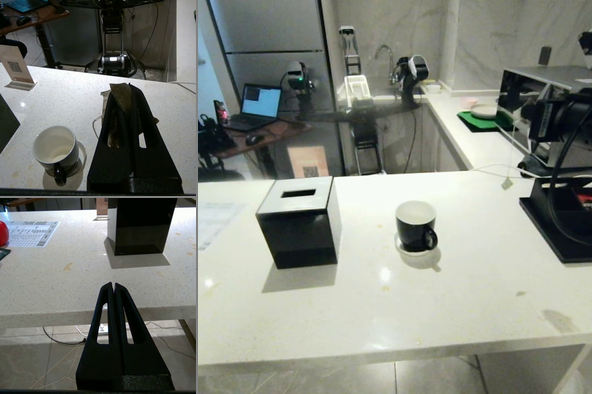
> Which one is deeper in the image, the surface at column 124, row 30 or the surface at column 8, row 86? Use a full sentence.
Measured from the camera, the farther of the surface at column 8, row 86 and the surface at column 124, row 30 is the surface at column 124, row 30.
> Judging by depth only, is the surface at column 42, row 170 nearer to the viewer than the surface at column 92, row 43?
yes
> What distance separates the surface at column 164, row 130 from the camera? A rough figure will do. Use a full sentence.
The camera is separated from the surface at column 164, row 130 by 0.5 m.
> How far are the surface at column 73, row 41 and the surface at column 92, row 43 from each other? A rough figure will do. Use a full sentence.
Measured point to point, the surface at column 73, row 41 and the surface at column 92, row 43 are 0.2 m apart.
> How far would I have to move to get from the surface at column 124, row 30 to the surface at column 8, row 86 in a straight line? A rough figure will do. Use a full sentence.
The Euclidean distance from the surface at column 124, row 30 to the surface at column 8, row 86 measures 1.3 m.
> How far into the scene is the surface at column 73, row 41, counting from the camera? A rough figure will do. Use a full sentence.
The distance between the lens and the surface at column 73, row 41 is 1.8 m.
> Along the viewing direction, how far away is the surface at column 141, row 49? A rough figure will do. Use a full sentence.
From the lens, the surface at column 141, row 49 is about 1.7 m away.
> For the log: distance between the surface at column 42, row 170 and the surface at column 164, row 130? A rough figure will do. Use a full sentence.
In the real scene, the surface at column 42, row 170 and the surface at column 164, row 130 are separated by 0.3 m, point to point.
